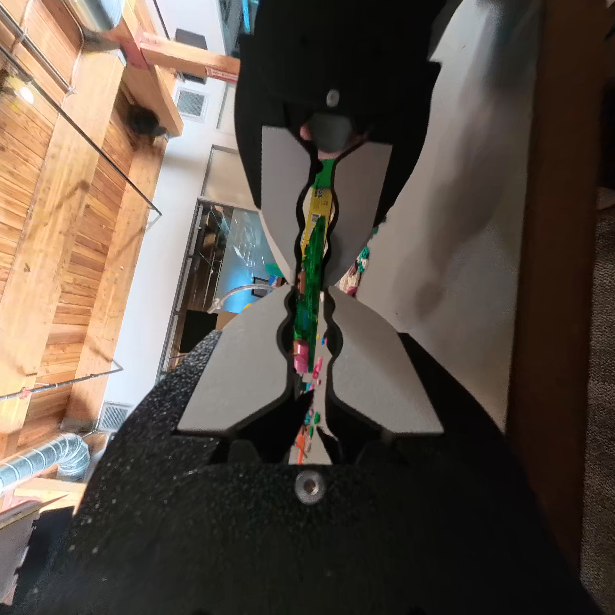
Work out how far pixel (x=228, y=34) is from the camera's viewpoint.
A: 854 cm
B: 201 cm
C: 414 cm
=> C: 414 cm
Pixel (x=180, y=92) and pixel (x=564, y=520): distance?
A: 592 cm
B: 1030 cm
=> A: 592 cm
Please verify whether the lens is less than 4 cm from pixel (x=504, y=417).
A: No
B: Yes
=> A: No
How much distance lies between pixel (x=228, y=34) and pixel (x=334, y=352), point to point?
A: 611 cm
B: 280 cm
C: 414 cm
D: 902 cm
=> A: 611 cm
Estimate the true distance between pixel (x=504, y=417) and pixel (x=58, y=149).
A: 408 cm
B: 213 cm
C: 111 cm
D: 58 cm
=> A: 408 cm
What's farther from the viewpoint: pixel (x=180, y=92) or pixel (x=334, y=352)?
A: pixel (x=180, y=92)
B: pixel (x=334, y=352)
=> A: pixel (x=180, y=92)
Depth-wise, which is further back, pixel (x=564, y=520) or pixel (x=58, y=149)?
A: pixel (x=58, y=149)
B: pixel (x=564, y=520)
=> A: pixel (x=58, y=149)
